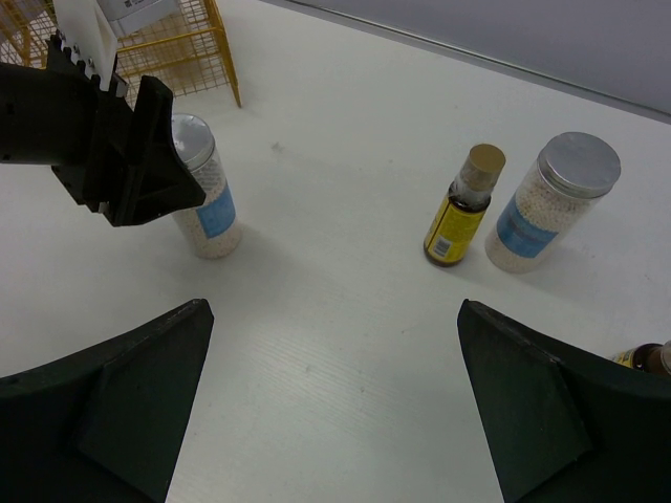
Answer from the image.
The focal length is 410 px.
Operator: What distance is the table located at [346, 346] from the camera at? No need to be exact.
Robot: Around 0.39 m
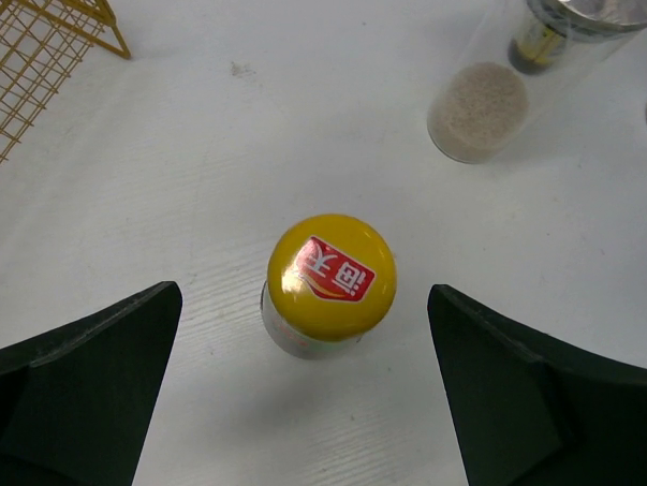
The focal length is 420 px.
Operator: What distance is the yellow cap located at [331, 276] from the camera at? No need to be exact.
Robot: Around 0.10 m
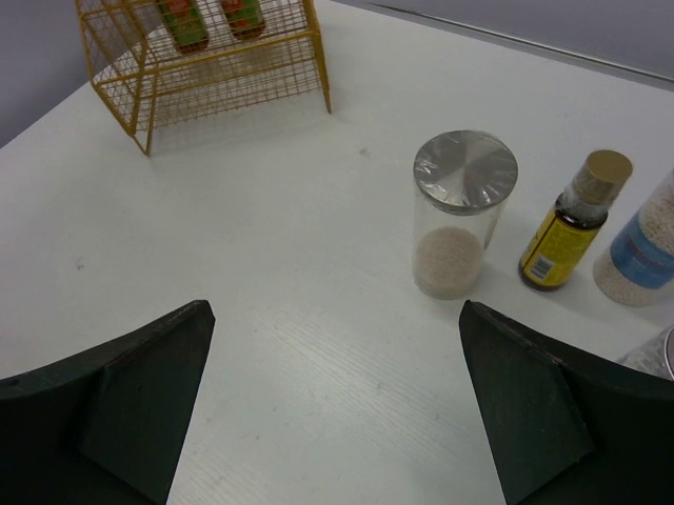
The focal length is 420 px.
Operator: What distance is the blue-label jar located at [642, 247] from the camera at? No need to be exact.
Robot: Around 0.31 m
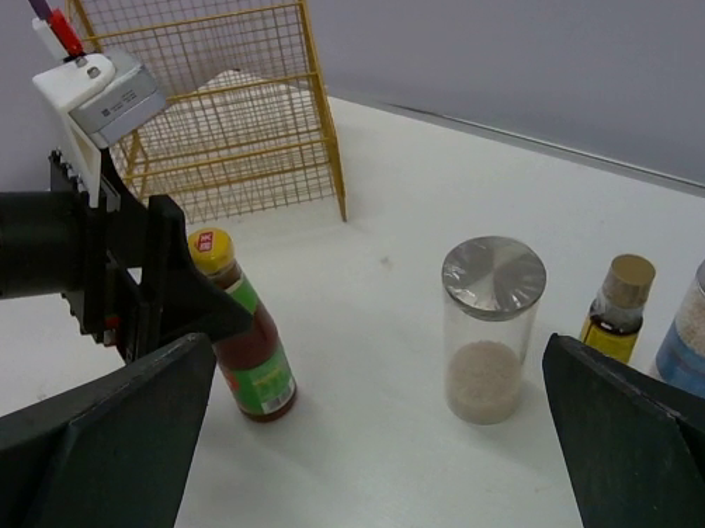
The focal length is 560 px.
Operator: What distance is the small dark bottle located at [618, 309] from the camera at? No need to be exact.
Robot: Around 0.36 m
